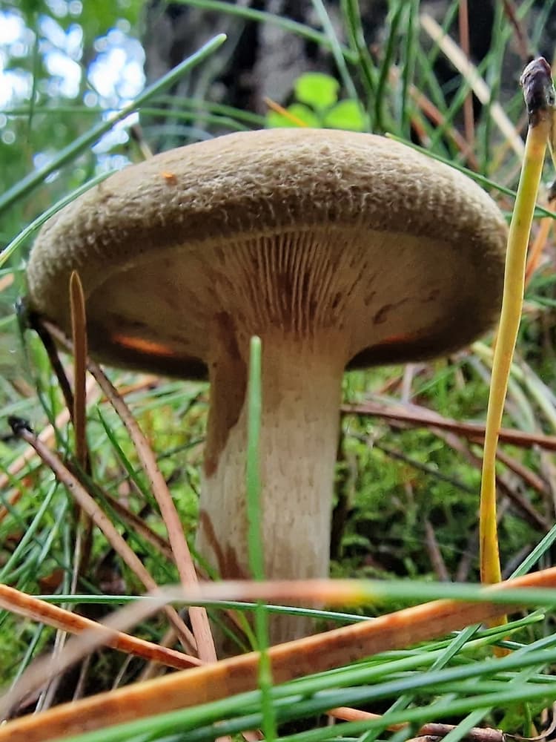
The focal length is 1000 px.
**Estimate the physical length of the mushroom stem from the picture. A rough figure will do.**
I'd say 0.03 m.

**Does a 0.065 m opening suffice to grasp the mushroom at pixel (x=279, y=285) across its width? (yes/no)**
yes

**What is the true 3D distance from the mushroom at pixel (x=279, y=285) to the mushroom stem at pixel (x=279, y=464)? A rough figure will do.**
I'd say 0.02 m.

